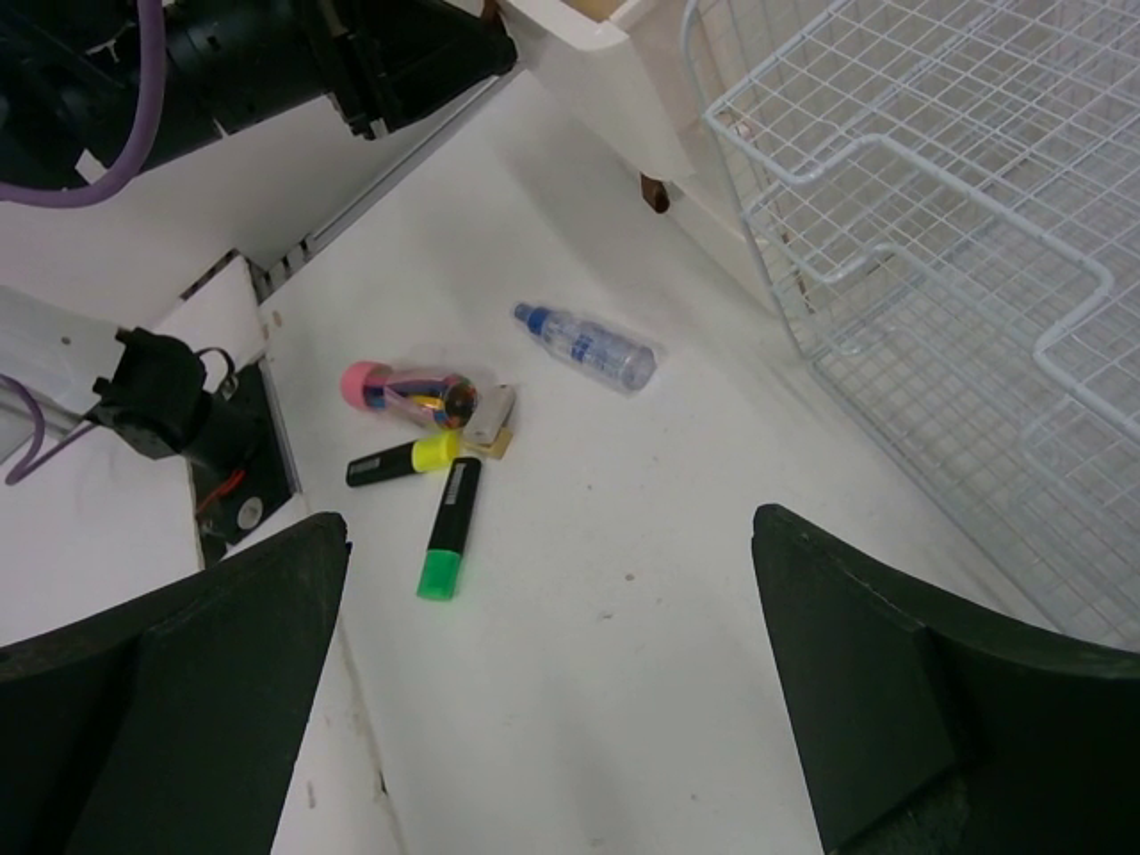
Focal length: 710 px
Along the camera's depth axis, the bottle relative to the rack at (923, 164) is farther.
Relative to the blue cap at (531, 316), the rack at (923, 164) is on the right in the image.
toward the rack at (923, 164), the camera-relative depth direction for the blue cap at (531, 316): closer
